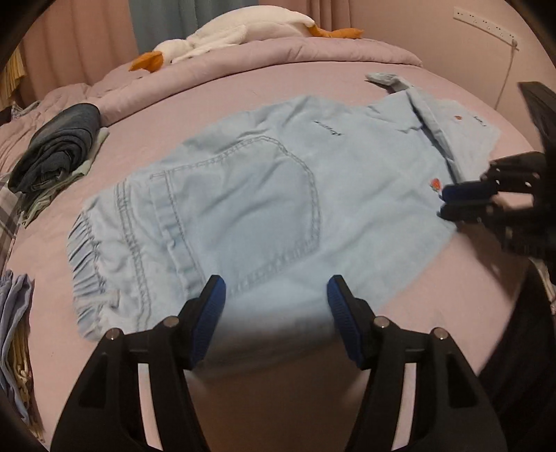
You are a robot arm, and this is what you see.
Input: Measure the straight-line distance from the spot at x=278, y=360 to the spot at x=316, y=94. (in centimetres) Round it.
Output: A string stretched from the spot at x=278, y=360 to the spot at x=316, y=94 would measure 32 cm.
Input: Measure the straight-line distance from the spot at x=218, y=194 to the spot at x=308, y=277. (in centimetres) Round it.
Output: A string stretched from the spot at x=218, y=194 to the spot at x=308, y=277 would measure 8 cm.
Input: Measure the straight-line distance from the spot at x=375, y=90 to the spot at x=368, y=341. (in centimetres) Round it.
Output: A string stretched from the spot at x=375, y=90 to the spot at x=368, y=341 would measure 38 cm.
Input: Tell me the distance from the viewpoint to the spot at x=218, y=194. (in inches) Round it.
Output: Along the camera's viewing axis, the spot at x=218, y=194 is 6 in out.
